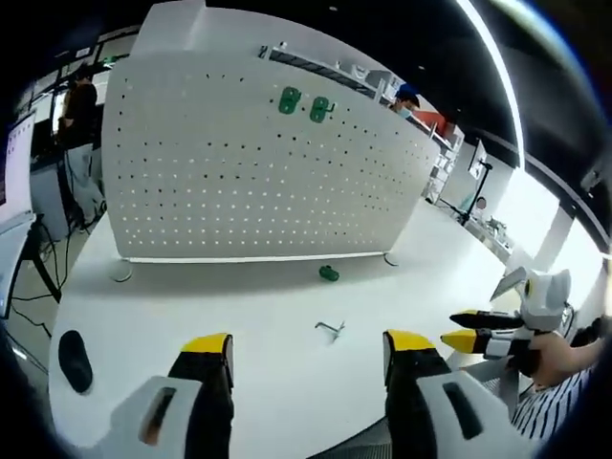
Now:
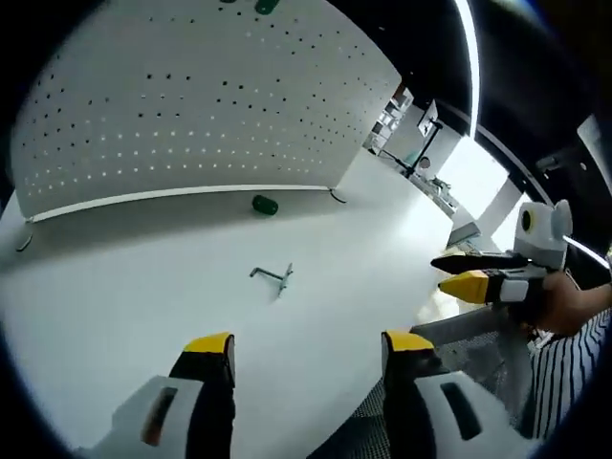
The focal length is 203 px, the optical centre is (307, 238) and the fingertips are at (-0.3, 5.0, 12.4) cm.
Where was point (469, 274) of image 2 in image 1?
[464, 332]
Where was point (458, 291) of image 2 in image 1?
[454, 343]
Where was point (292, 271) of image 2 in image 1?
[344, 326]
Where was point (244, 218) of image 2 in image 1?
[311, 284]
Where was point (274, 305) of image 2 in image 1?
[328, 349]
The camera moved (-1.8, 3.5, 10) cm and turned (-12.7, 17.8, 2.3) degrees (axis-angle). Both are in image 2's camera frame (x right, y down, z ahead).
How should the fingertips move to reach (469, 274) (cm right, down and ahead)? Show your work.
Same point in image 1: (464, 332)
Lens distortion: too large to triangulate
Estimated depth ≈ 13.6 cm
Right of the camera ≈ 14.6 cm
Down from the camera ≈ 3.2 cm
From the fingertips = (right, down, depth) - fingertips = (14.6, 3.2, 13.6) - (-0.3, 5.0, 12.4) = (14.9, -1.8, 1.2) cm
Between the fingers? no
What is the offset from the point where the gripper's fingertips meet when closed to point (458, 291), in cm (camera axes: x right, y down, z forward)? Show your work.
Same point in image 1: (454, 343)
Lens distortion: too large to triangulate
Estimated depth ≈ 13.8 cm
Right of the camera ≈ 13.4 cm
Down from the camera ≈ 4.6 cm
From the fingertips = (right, down, depth) - fingertips = (13.4, 4.6, 13.8) - (-0.3, 5.0, 12.4) = (13.7, -0.4, 1.4) cm
Between the fingers? no
